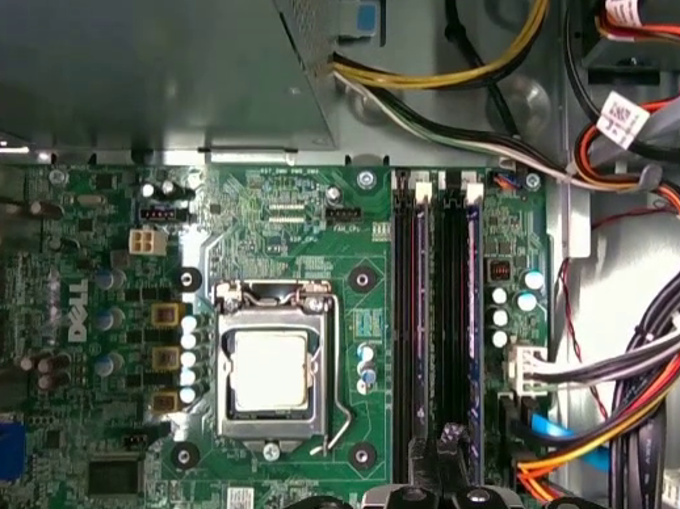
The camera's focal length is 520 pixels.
Q1. How big is the processor socket along its longest side? Reply in plain English.
A1. Around 67 mm, longest side.

Q2. How wide is the processor socket where the fingers would close on it? Reply in plain English.
A2. I'd estimate 47 mm.

Q3. Estimate the camera's range to the processor socket. Reply in plain English.
A3. Close to 216 mm.

Q4. For this image, determine the depth of the power supply. Reply in plain English.
A4. 124 mm, roughly.

